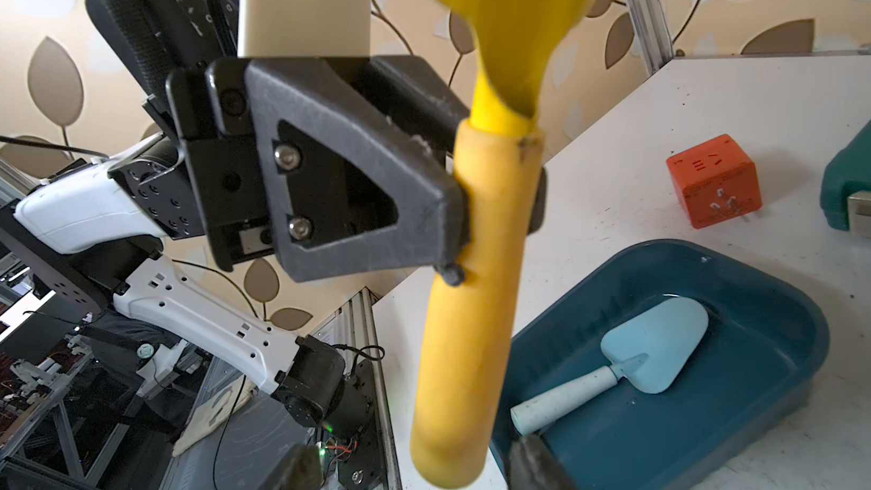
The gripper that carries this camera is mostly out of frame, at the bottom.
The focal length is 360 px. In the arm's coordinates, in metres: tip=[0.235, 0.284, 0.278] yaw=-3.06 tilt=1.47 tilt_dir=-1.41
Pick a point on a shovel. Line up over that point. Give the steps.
Shovel: pixel (648, 349)
Where the gripper would land: below the image
Error right in the image ≈ 0.088 m
Error up in the image ≈ 0.181 m
Image right, in the arm's axes = (cos(yaw), sin(yaw)) = (cos(-3.06), sin(-3.06)) = (-0.997, -0.082)
Image up, in the arm's axes = (-sin(yaw), cos(yaw)) = (0.082, -0.997)
Move = error right × image right + error up × image up = 0.088 × (-0.997, -0.082) + 0.181 × (0.082, -0.997) = (-0.073, -0.188) m
New position = tip + move = (0.235, 0.284) + (-0.073, -0.188) = (0.162, 0.096) m
Distance to move = √((-0.073)² + (-0.188)²) = 0.202 m
Lined up already (within 0.02 m)? 0.202 ≥ 0.02, so no
